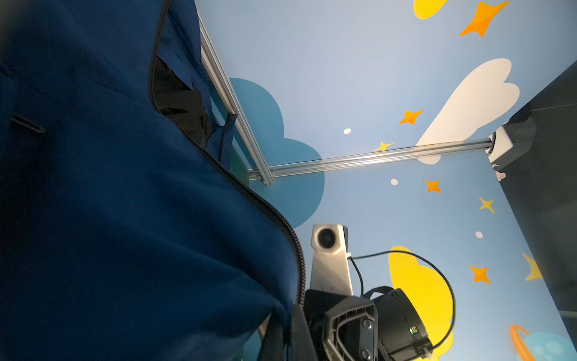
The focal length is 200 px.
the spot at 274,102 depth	56.3 cm
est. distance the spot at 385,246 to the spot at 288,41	62.5 cm
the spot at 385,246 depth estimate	68.5 cm
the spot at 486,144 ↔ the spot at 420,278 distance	50.2 cm
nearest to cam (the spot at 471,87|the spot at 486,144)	the spot at 471,87
